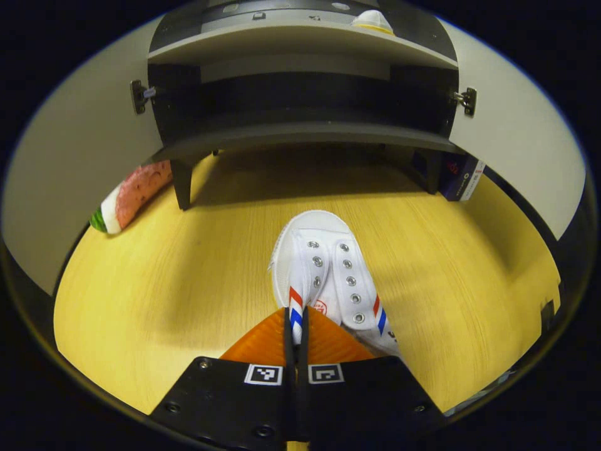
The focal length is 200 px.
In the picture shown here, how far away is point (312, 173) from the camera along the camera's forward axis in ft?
1.192

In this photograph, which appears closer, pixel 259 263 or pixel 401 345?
pixel 401 345

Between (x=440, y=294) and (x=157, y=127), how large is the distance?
1.415ft

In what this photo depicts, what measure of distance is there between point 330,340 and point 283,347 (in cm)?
2.7

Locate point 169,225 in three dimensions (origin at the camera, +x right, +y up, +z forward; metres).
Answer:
(-0.211, 0.001, 0.276)

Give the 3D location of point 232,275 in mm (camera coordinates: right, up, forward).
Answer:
(-79, -66, 217)

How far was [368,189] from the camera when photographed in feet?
1.079

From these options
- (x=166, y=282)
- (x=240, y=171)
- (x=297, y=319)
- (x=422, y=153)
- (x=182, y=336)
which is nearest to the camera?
(x=297, y=319)

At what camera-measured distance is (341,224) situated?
20.1 centimetres

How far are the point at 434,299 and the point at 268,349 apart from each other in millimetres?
201

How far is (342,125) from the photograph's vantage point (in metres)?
0.232

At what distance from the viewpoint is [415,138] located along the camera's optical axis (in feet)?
0.707

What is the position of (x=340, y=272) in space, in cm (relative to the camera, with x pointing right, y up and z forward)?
(3.4, -4.4, 16.2)

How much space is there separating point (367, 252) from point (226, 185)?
271mm

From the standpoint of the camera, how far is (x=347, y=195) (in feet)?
1.043

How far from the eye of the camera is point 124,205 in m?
0.256

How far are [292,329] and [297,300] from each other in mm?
28

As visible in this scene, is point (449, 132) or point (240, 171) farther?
point (240, 171)

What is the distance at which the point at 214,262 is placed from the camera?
22.8cm

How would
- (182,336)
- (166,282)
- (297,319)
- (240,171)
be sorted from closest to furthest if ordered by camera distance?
1. (297,319)
2. (182,336)
3. (166,282)
4. (240,171)

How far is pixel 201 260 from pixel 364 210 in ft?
0.799

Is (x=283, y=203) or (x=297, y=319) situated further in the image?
(x=283, y=203)

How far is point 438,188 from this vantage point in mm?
329
